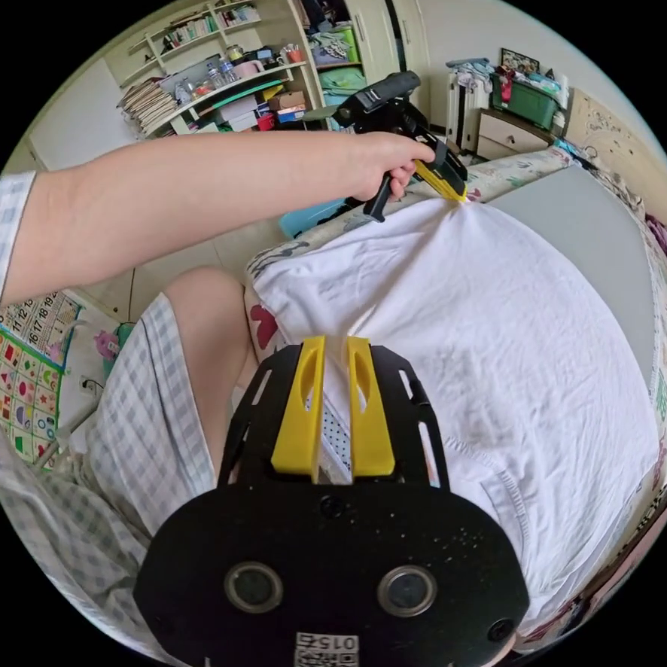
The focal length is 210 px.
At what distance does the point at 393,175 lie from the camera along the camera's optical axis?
23.5 cm

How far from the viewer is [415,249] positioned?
27.6 centimetres

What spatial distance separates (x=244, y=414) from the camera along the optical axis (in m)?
0.074

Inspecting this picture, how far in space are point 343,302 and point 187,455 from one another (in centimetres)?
28.4

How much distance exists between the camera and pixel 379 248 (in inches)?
11.55

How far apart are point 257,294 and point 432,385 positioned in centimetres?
28.0

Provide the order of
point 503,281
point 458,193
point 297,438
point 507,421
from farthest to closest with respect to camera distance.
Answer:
point 458,193, point 503,281, point 507,421, point 297,438

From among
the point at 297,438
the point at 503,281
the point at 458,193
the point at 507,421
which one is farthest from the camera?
the point at 458,193

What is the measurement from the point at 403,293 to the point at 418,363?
87mm

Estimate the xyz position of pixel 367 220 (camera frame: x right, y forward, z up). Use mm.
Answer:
(57, 341, 196)

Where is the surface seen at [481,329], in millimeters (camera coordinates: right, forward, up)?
(170, 210, 7)

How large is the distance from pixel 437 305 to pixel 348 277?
4.82 inches

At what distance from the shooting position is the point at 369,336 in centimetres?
23.1

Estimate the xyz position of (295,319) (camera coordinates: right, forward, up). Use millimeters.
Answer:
(-49, 271, 18)

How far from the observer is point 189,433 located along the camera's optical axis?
21.8 cm

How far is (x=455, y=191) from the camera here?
0.933ft

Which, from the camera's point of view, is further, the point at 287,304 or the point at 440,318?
the point at 287,304

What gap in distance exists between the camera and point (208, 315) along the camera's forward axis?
0.273 meters

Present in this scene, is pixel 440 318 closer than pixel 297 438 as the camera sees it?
No

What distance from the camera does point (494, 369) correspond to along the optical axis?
0.191 m

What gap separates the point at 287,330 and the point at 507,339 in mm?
274

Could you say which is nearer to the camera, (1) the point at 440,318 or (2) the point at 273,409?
(2) the point at 273,409

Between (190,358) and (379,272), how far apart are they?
27.5 cm
